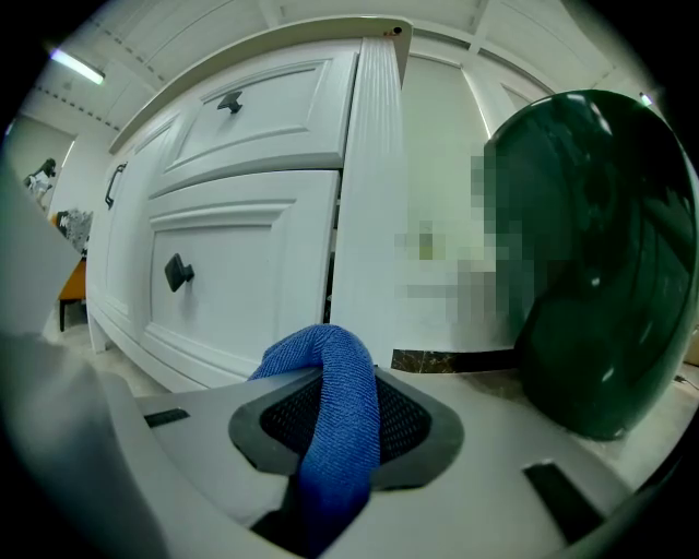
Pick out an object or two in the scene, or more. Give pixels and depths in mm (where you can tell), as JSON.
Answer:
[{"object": "dark green bin", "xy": [595, 263]}, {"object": "fluted corner post", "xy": [366, 198], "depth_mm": 110}, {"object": "blue cloth", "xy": [333, 420], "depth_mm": 71}]

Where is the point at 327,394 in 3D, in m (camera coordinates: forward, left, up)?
(0.081, 0.012, -0.062)

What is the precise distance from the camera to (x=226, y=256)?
122 millimetres

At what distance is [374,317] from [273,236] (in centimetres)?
9.5

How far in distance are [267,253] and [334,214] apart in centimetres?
6.0

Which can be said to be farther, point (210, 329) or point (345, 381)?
point (210, 329)

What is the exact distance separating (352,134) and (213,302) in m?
0.190

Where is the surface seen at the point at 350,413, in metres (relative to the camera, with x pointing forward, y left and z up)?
(0.072, -0.001, -0.067)

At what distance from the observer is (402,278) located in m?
0.114

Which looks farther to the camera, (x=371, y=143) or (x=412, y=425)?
(x=371, y=143)

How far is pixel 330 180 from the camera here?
112 millimetres

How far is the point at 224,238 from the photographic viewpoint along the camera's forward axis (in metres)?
0.122

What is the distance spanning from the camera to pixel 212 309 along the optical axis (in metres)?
0.125

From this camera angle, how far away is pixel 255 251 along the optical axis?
120 millimetres

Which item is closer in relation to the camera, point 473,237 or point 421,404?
point 421,404

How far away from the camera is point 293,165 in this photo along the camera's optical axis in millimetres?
115

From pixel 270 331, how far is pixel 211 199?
0.135 metres

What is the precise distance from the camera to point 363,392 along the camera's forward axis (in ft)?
0.262
